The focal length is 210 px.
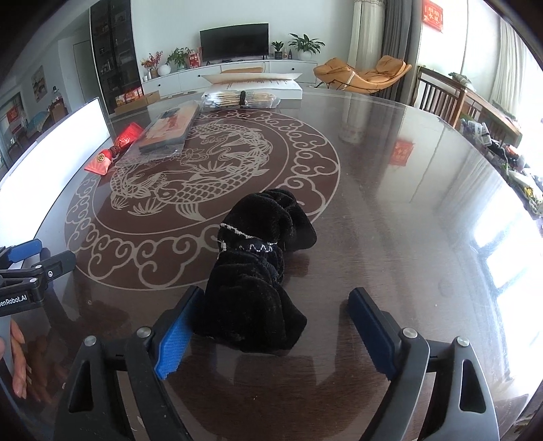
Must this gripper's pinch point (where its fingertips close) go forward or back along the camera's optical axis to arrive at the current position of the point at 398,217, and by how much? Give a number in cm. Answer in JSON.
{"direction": "forward", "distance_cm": 3.6}

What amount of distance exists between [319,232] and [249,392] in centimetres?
11.9

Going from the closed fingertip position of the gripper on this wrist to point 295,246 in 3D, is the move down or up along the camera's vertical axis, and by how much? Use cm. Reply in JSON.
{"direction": "up", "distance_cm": 2.8}

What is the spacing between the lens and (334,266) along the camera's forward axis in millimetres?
136

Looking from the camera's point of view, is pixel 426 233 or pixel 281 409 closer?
pixel 281 409

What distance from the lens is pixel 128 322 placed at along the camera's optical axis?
107mm

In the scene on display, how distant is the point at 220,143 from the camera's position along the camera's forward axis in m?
0.242

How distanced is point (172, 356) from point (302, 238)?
9.3 centimetres

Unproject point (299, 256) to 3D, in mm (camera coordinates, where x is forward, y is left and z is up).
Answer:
(141, -17, -17)

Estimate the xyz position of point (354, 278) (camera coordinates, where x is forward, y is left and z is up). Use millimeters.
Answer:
(130, -53, -31)

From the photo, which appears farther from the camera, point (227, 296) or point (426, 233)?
point (426, 233)

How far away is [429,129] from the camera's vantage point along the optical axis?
33.7 centimetres

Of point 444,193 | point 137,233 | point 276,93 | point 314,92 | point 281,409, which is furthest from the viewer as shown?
point 314,92

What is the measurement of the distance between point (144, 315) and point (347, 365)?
130mm

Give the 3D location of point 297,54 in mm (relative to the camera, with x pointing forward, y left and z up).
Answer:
(1967, -293, 2315)

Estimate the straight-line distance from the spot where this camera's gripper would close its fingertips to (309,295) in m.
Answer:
0.021

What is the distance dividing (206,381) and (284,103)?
421 mm

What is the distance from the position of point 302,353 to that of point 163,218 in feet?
0.495

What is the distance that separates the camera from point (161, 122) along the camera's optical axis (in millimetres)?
281

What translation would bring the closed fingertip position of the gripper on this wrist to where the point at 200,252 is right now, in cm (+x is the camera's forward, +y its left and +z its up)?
(1.4, 5.4, 2.2)

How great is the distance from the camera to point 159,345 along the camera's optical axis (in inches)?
2.43

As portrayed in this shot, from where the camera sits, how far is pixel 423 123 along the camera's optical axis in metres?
0.359

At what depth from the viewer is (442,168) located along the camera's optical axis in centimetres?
23.2

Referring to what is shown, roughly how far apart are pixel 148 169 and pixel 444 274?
328 millimetres

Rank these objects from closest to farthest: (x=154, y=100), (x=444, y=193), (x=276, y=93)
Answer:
(x=444, y=193)
(x=276, y=93)
(x=154, y=100)

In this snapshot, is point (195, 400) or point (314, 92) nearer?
point (195, 400)

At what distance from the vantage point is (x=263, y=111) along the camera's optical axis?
1.041 feet
